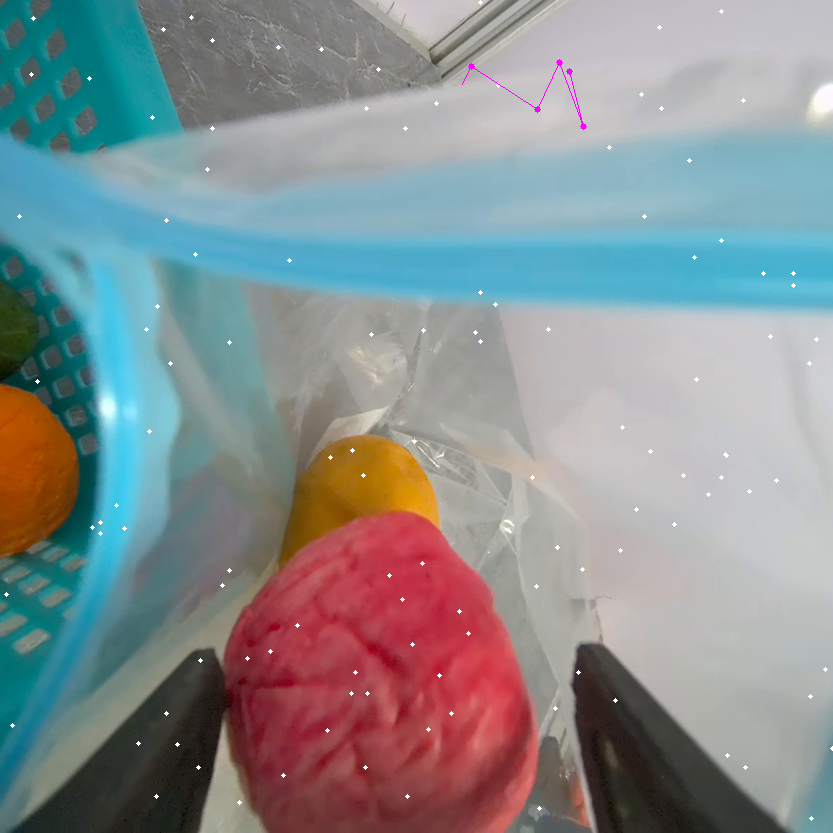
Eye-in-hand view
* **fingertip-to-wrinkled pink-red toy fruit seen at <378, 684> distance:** 18 mm
